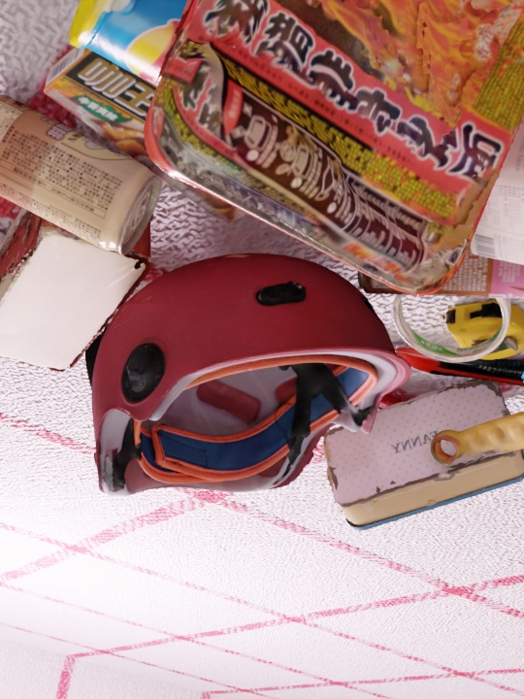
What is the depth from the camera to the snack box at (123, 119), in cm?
54.5
